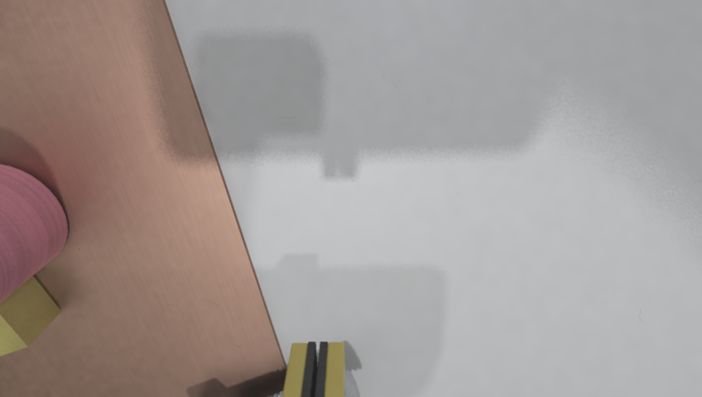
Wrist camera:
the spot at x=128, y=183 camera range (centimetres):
17.6
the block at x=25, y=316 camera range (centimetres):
18.4
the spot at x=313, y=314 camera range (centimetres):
20.5
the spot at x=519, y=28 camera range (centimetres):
15.5
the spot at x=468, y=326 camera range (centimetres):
20.7
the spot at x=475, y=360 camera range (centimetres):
21.5
